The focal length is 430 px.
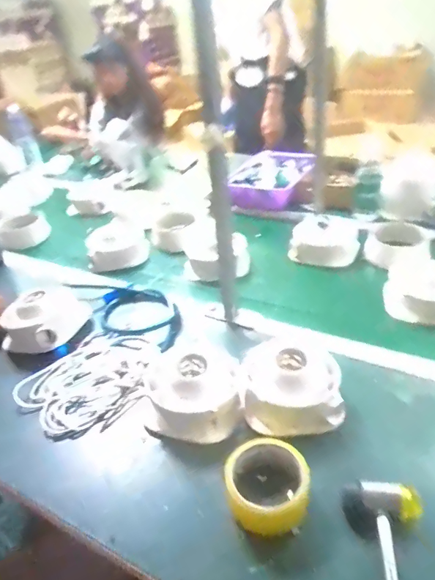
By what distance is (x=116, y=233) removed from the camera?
1.10 metres

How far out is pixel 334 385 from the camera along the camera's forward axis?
1.866ft

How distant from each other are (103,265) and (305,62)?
148.8 centimetres

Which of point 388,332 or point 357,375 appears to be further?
point 388,332

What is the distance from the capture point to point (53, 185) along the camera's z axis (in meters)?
1.80

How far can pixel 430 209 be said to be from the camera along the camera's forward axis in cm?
105.2

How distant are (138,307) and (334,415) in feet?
1.49

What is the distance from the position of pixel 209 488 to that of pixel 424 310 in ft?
1.55

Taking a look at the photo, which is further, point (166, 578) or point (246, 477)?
point (246, 477)

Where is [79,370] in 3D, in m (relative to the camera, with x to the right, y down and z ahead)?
(-0.229, 0.133, 0.712)

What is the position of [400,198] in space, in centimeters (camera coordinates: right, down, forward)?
(44.9, -22.3, 105.3)

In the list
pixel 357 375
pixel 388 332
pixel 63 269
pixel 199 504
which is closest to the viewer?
pixel 199 504

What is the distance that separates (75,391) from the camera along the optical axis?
0.67m

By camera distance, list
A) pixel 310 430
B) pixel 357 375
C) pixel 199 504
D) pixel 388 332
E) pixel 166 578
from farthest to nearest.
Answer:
pixel 388 332 → pixel 357 375 → pixel 310 430 → pixel 199 504 → pixel 166 578

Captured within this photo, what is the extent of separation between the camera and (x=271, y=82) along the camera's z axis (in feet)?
6.51

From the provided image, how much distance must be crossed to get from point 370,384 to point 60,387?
47.7 centimetres

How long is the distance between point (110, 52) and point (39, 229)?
1830mm

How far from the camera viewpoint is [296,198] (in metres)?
1.16

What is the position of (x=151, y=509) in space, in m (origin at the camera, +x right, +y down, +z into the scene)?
(-0.078, 0.258, 0.506)

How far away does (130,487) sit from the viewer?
1.760 feet

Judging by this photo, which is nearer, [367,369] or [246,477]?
[246,477]

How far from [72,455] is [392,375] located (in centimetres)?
47.3

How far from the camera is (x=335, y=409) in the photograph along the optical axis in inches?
22.91
